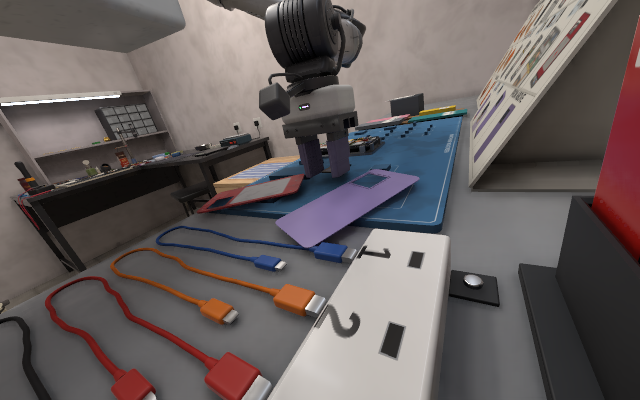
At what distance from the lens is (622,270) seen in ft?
0.236

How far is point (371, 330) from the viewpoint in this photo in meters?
0.096

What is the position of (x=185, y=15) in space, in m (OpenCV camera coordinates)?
(-1.075, -1.475, 1.861)

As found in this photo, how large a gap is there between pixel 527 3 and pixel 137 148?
3267 mm

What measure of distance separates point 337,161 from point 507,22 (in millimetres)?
1284

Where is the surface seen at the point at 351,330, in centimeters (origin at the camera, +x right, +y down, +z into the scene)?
(1.3, 5.5, 9.8)

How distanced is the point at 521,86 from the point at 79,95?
2.968 m

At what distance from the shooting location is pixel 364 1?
123.9 cm

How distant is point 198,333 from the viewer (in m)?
0.152

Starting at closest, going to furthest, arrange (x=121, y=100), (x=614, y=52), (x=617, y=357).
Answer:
(x=617, y=357), (x=614, y=52), (x=121, y=100)

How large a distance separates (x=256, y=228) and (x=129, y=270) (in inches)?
5.43

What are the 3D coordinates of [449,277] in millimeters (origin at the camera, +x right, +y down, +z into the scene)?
(78, 46, 140)

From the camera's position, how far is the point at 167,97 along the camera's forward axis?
2.422 metres

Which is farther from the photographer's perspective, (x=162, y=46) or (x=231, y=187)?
(x=162, y=46)

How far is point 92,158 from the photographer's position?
2238 millimetres

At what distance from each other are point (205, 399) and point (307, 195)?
0.238 meters

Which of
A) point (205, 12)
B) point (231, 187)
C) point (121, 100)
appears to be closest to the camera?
point (231, 187)

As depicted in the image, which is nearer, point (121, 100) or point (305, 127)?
point (305, 127)

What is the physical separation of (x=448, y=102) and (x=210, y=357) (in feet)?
4.400

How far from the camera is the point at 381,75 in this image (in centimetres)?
134.8

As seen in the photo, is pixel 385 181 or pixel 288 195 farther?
pixel 288 195

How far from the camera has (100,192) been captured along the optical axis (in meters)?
2.261

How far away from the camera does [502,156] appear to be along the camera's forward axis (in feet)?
0.955
